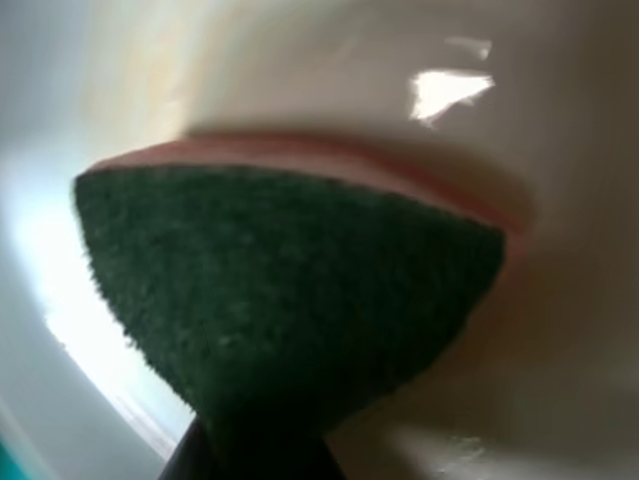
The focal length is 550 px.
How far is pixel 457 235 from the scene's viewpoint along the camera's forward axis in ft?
0.27

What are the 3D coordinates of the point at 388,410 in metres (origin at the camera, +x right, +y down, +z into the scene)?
(0.012, 0.030, 0.100)

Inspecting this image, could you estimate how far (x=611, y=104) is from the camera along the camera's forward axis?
2.94 inches

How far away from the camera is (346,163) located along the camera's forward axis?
0.09 m

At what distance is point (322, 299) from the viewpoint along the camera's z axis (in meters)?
0.08

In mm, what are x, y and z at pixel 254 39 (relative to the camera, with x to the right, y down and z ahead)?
(-11, -33, 87)

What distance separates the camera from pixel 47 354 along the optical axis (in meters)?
0.14

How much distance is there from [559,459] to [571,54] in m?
0.06

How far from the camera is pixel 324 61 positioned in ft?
0.28

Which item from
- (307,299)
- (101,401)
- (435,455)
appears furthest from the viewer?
(101,401)

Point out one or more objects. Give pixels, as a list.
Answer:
- sponge [290, 289]

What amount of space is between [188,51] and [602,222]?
0.07 m

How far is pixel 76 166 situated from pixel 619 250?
97 millimetres

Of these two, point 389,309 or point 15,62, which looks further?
point 15,62

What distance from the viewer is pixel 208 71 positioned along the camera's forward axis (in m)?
0.09

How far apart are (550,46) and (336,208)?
0.04 metres

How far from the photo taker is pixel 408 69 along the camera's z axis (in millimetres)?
81

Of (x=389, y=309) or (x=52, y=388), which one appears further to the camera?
(x=52, y=388)
